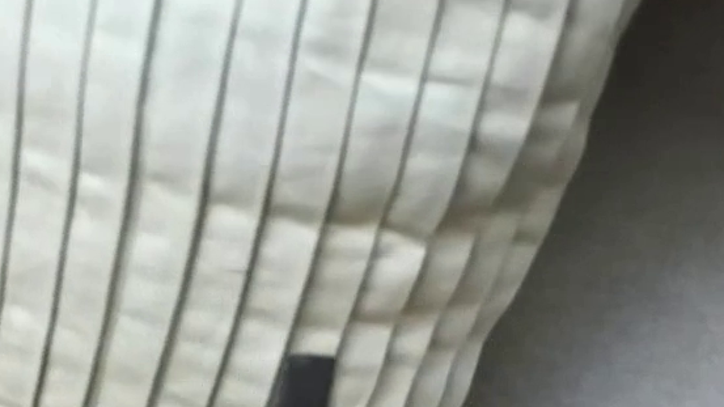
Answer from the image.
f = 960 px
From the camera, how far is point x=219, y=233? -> 8.9 inches
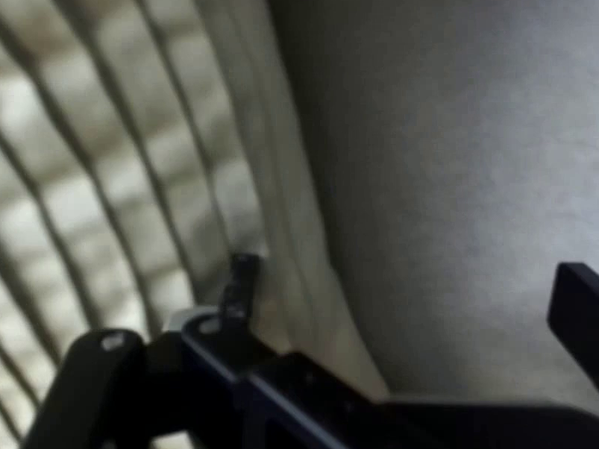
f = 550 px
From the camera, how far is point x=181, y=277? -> 5.8 inches
